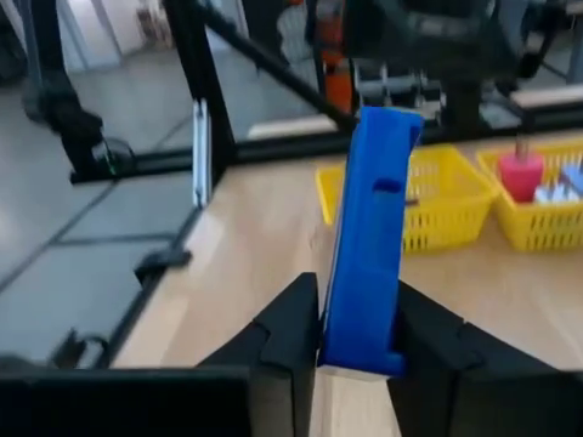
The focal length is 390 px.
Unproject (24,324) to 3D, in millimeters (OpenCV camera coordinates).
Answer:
(-1098, 439, 1651)

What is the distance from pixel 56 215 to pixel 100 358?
253.5cm

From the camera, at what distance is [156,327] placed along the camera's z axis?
0.348 meters

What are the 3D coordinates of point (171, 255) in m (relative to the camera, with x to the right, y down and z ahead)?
(-0.128, 0.040, 0.427)

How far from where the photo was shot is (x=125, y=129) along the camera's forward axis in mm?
3395

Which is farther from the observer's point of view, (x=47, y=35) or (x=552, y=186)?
(x=47, y=35)

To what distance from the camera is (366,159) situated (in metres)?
0.088

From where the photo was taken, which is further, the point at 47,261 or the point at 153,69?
the point at 153,69

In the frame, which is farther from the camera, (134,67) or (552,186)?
(134,67)

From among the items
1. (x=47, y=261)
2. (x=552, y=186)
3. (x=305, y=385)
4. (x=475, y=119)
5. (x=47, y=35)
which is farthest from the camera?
(x=47, y=261)

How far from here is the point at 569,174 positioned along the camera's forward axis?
1.084 feet

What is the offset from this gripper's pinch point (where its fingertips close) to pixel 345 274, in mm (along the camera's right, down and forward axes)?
(-3, -7, -28)

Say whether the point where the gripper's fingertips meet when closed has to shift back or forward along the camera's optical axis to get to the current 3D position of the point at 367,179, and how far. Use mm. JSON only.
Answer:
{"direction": "back", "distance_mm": 22}

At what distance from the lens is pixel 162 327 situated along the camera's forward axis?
34.7 centimetres

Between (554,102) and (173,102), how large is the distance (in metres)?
3.701

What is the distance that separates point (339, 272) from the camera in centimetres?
8.2

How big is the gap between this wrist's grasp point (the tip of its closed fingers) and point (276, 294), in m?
0.254

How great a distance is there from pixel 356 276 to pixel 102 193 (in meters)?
2.898

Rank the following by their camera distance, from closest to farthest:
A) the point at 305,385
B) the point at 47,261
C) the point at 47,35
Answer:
the point at 305,385 → the point at 47,35 → the point at 47,261

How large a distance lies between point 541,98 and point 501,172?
1.144ft

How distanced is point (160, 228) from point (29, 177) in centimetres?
175.6

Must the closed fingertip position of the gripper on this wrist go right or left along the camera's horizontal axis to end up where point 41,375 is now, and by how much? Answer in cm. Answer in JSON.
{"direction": "left", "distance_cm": 3.7}

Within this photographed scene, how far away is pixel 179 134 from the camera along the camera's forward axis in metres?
3.138

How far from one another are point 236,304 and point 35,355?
1510mm

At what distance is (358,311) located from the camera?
3.08 inches

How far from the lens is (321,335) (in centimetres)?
8.2

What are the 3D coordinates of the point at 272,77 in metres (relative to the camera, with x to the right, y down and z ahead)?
(-0.025, -0.192, 0.538)
